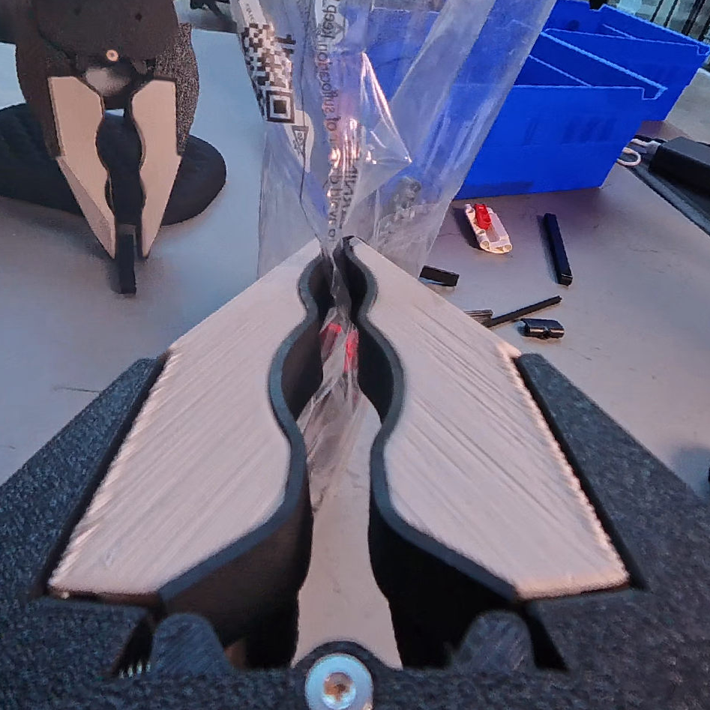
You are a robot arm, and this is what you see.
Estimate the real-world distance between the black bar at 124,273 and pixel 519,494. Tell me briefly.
30.2 centimeters
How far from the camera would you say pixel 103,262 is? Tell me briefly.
Looks like 34.9 centimeters.
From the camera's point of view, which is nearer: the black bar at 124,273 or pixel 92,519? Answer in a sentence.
I'd say pixel 92,519.
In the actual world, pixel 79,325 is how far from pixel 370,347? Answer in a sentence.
I get 25.1 centimeters.
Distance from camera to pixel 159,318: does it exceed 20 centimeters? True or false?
True
